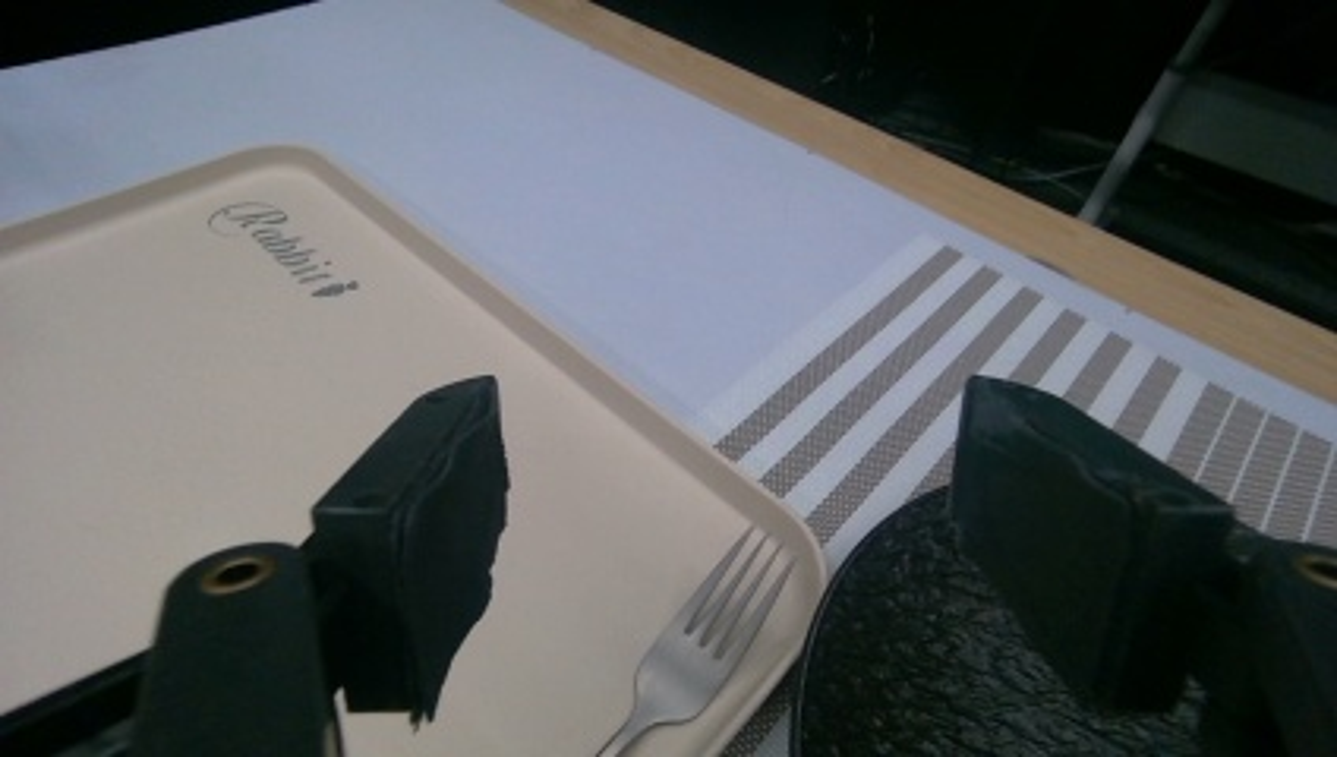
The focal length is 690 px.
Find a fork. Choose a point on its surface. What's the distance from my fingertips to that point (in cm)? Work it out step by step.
Where the fingertips would meet: pixel (721, 418), depth: about 11.2 cm
Fork: pixel (695, 654), depth: about 21.2 cm
Forward = object depth - fingertip depth = 21.2 - 11.2 = 10.0 cm
Right of the fingertips: about 0.0 cm
Down from the fingertips: about 7.9 cm
Distance = sqrt(forward^2 + right^2 + down^2) = sqrt(10.0^2 + 0.0^2 + 7.9^2) = 12.7 cm
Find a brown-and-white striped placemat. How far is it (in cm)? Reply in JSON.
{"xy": [834, 424], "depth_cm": 28.1}
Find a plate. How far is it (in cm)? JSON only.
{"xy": [925, 679], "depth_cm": 20.0}
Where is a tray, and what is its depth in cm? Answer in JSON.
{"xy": [225, 348], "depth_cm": 28.5}
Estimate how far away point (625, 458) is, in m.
0.261
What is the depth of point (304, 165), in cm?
37.6
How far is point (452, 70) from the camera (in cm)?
47.5
